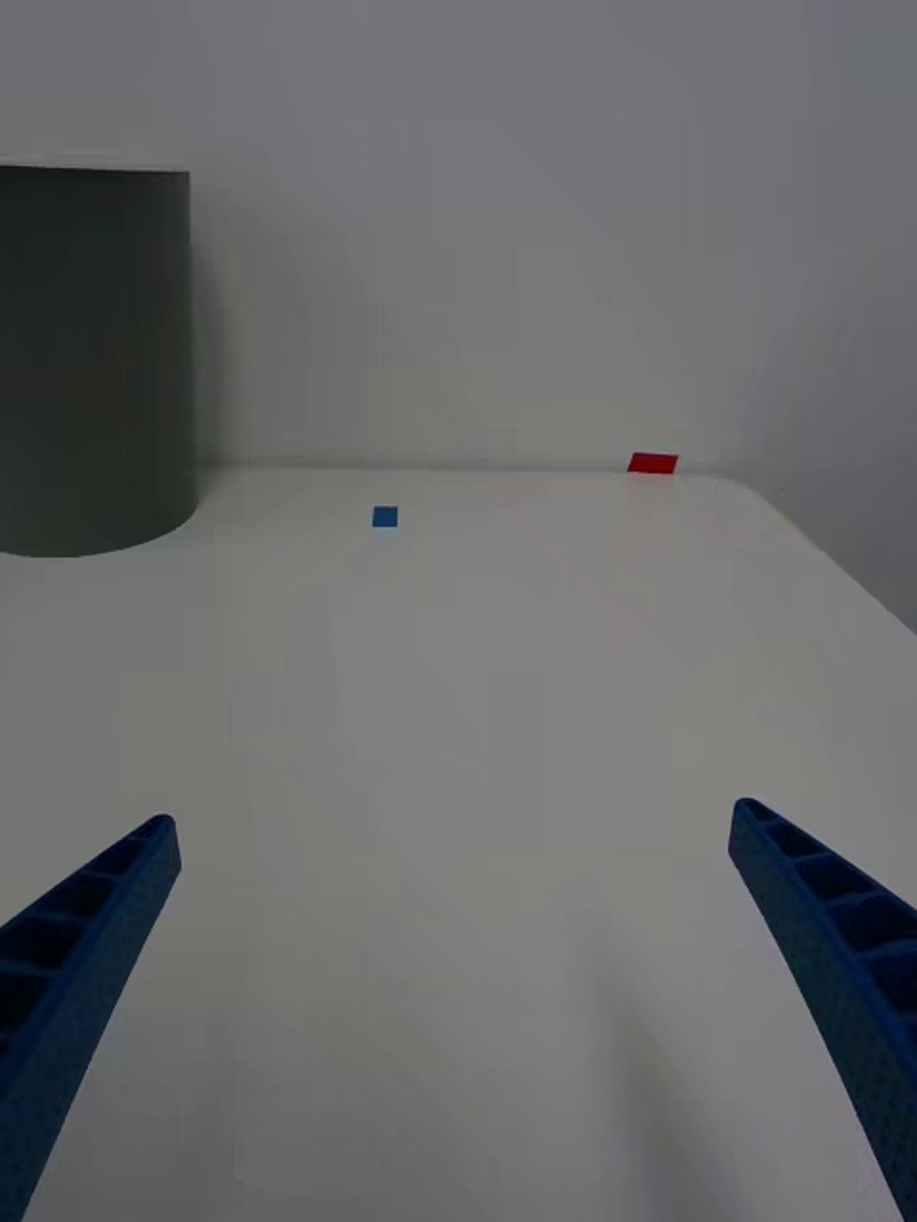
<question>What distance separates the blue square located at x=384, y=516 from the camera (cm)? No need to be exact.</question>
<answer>58cm</answer>
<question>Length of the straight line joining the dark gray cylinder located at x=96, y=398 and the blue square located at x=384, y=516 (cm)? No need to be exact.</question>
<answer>22cm</answer>
